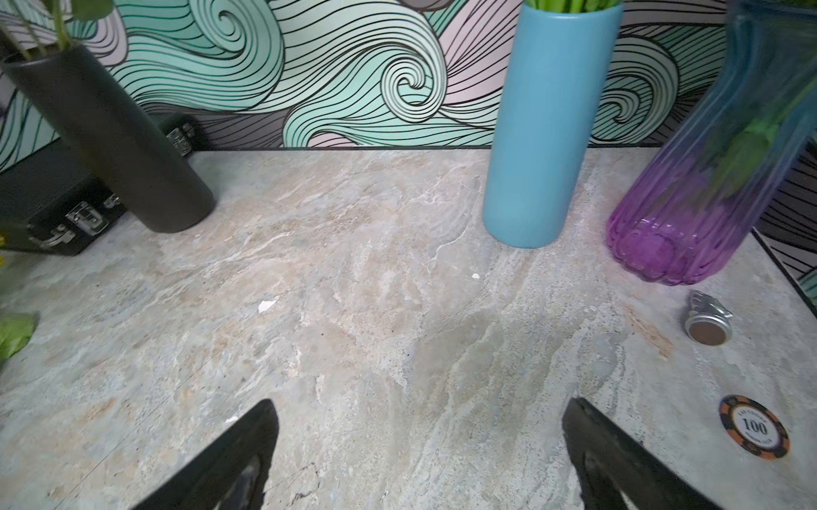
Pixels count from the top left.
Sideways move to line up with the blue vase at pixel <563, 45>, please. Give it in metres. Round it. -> right by 0.11 m
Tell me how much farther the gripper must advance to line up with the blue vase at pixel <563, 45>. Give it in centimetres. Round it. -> ~19 cm
